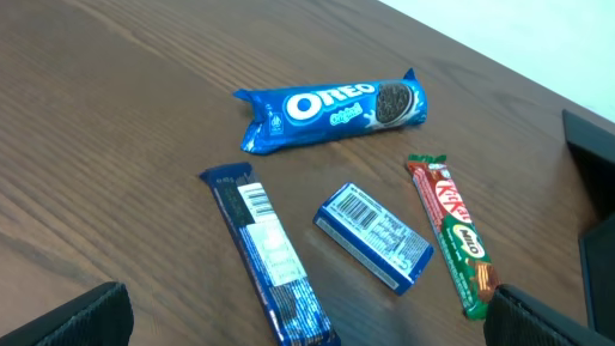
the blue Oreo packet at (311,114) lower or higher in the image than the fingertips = higher
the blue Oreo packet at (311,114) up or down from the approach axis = down
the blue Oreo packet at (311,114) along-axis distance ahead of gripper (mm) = 216
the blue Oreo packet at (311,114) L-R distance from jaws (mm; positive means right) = 4
